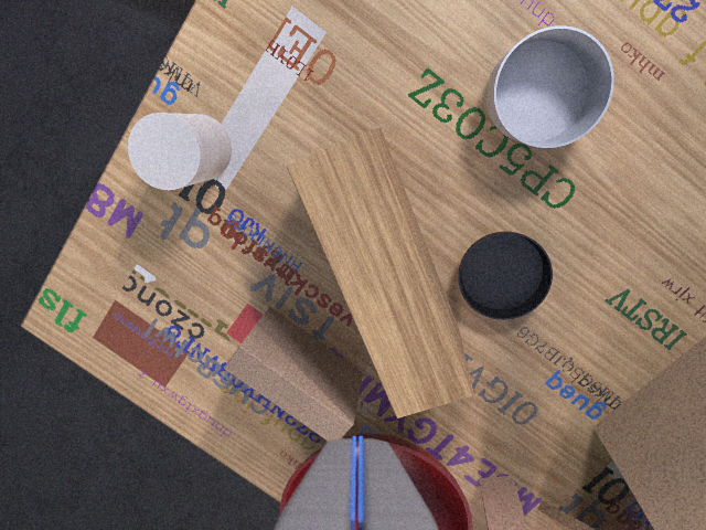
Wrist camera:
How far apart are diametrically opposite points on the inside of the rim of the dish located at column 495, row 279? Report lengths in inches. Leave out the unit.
2.2

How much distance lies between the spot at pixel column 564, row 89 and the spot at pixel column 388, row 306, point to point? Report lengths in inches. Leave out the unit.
6.5

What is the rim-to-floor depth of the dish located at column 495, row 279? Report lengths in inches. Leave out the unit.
0.4

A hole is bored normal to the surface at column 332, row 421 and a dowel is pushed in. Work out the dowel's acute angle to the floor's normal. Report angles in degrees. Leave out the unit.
1

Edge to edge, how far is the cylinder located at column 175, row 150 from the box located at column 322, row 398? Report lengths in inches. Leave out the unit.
3.7

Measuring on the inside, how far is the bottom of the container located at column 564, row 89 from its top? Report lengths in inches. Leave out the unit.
1.3

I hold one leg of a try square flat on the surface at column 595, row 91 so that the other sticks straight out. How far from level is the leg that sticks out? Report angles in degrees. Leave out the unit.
2

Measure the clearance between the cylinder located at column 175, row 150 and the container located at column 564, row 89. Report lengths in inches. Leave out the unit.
6.3

